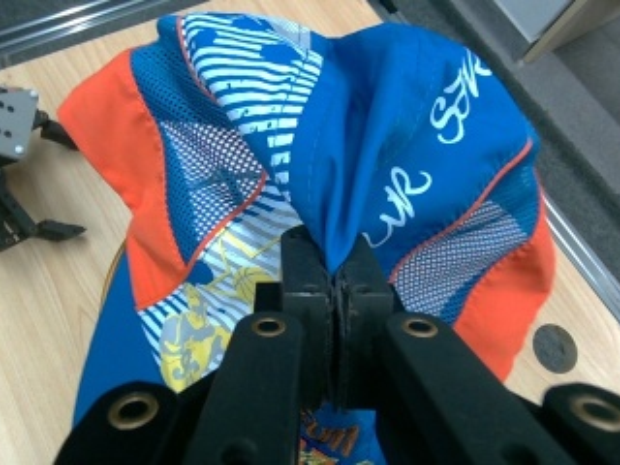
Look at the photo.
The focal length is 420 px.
Depth to point [531, 66], please. -> The scene depth at point [531, 66] is 1.417 metres.
So how far away from us is point [589, 117] in this picture? -> The z-distance from the camera to point [589, 117] is 1.391 metres.
camera to point [506, 212] distance pls -> Point [506, 212] has a depth from the camera of 0.128 metres.
Camera distance of point [103, 276]? -> Point [103, 276] lies at roughly 0.384 metres from the camera.
What's the depth to point [198, 53]? -> Point [198, 53] is at a depth of 0.107 metres.
Are the camera and point [206, 115] more than 0.27 metres apart? -> no
distance camera point [417, 264] -> Point [417, 264] is at a depth of 0.131 metres.
